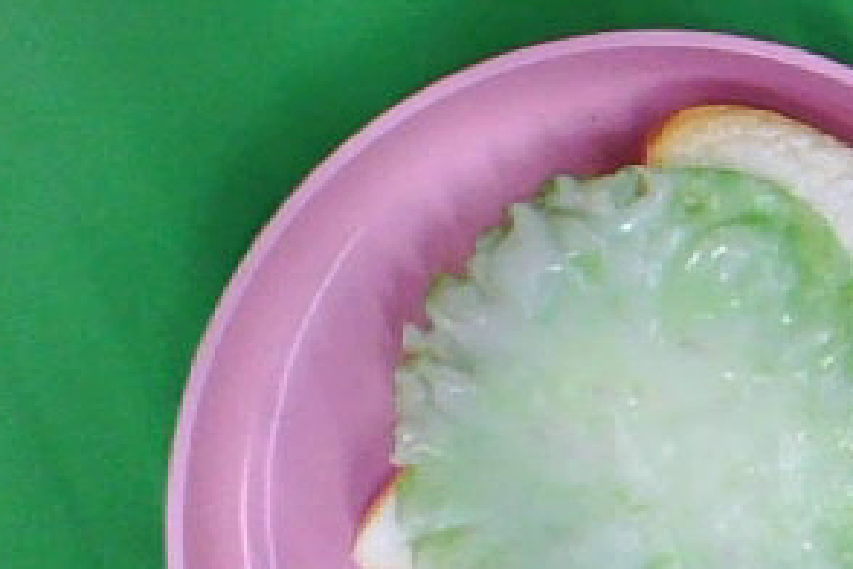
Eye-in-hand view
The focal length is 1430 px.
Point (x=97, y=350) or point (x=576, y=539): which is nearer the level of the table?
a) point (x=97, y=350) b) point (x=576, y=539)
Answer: a
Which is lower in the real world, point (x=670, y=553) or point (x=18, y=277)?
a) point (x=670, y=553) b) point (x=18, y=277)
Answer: b
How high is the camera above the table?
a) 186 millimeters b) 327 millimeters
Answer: b
